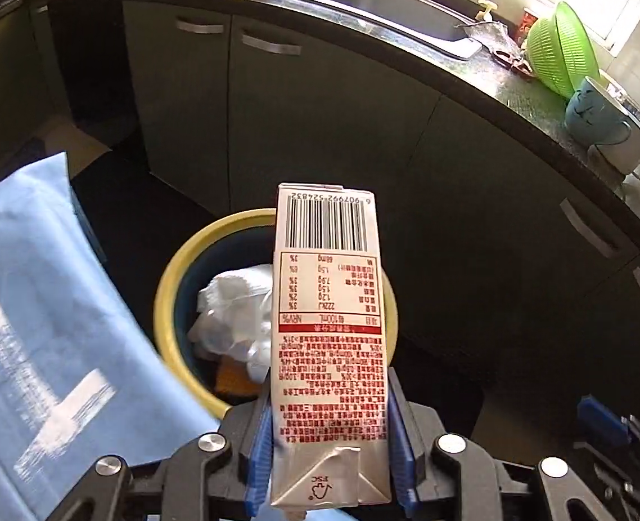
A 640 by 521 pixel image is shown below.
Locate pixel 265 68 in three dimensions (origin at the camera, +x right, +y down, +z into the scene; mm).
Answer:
(-101, -356, 565)

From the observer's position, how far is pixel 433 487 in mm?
57

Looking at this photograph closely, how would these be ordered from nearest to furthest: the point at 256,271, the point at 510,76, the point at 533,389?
the point at 256,271 → the point at 510,76 → the point at 533,389

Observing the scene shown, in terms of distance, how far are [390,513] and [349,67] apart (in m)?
1.00

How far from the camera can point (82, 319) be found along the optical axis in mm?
222

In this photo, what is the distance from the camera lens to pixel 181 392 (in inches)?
8.39

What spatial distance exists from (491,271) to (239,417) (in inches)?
24.94

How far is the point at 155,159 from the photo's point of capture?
3.492 feet

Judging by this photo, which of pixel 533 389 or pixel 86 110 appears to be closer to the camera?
pixel 533 389

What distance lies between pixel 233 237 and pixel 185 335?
0.11 meters

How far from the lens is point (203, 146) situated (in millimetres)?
853

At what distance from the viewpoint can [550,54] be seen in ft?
1.38

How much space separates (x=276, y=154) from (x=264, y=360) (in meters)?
0.52

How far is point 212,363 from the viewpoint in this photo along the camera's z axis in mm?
379

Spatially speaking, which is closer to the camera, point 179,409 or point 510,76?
point 179,409

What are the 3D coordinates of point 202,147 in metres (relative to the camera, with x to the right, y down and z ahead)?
(-0.314, -0.306, 0.860)

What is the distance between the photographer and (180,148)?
3.035ft

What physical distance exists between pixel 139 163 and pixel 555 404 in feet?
5.42

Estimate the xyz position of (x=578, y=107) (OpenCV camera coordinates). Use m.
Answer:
(0.372, -0.235, 0.364)

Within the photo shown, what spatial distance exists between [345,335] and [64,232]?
0.30 metres

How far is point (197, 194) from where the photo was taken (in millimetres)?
1068

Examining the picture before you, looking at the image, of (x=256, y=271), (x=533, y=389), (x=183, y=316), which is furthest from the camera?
(x=533, y=389)
